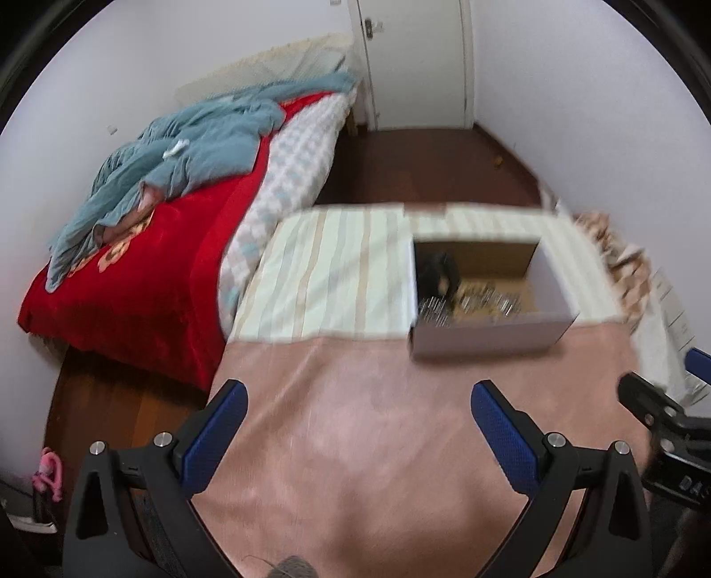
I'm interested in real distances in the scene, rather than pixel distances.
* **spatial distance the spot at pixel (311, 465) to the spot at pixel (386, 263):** 27.8 centimeters
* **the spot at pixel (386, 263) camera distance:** 38.3 centimeters
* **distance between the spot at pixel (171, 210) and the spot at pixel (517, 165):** 182.7 centimeters
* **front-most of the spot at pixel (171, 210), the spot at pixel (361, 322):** the spot at pixel (361, 322)
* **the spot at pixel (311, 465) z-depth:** 23.3 centimeters
